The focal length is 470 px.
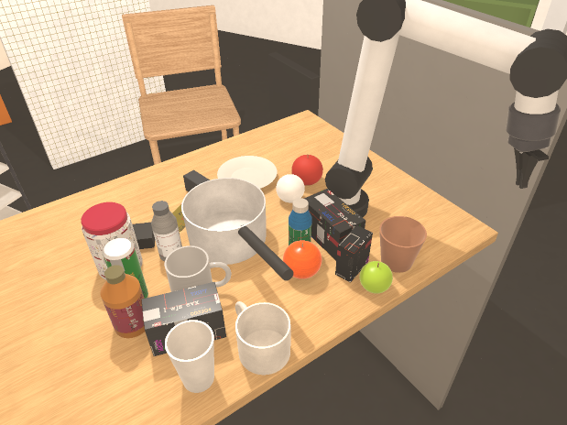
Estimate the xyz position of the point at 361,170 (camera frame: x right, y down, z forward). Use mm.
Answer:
(163, -87, 982)

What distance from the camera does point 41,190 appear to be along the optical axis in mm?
2515

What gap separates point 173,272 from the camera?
0.874m

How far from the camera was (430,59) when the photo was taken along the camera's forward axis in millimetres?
1053

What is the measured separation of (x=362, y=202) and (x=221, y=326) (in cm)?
43.0

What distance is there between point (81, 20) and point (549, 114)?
7.495 feet

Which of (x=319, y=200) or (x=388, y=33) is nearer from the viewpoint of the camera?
(x=388, y=33)

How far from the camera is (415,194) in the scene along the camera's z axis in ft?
3.668

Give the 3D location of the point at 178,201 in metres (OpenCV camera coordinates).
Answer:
(-0.248, -0.027, 1.108)

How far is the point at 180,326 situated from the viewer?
715mm

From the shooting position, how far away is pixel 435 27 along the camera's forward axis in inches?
28.77

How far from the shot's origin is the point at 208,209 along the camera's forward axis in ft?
3.437

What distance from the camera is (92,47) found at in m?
2.428

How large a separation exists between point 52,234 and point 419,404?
127.3 cm

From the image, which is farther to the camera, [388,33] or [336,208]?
[336,208]

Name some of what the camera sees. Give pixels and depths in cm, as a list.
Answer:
- mug (191,265): 89.2 cm
- plate (249,169): 119.4 cm
- bottle (165,229): 90.0 cm
- box (179,310): 77.0 cm

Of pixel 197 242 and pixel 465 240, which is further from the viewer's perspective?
pixel 465 240

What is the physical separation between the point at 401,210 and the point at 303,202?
28.9cm
